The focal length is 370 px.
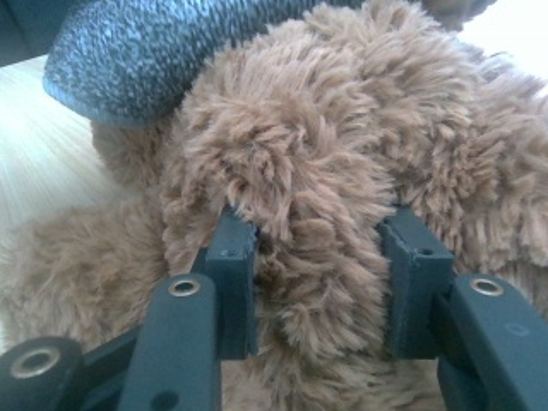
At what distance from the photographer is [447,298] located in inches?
2.86

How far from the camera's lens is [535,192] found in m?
0.09

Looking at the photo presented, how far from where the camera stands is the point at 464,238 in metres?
0.09

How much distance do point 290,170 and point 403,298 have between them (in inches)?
1.44

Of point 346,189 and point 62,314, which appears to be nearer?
point 346,189

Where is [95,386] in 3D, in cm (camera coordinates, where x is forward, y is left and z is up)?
(6.1, 2.9, -3.0)

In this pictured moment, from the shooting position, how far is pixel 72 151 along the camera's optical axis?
26.9cm

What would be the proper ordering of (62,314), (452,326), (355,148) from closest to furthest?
(452,326) < (355,148) < (62,314)

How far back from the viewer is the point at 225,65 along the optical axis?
0.345ft

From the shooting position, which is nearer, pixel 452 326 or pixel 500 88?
pixel 452 326

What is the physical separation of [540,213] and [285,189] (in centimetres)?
6.1

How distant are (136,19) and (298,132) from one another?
0.08 meters

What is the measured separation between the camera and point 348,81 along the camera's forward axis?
0.300ft

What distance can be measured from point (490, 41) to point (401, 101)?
37.1 cm

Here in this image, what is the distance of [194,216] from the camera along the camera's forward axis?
0.316 feet

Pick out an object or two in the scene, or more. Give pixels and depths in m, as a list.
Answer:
- knit (141, 52): 0.129 m
- brown fur (312, 213): 0.083 m

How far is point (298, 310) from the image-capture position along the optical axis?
3.28 inches

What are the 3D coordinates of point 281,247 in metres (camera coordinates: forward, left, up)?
(0.084, -0.002, -0.009)
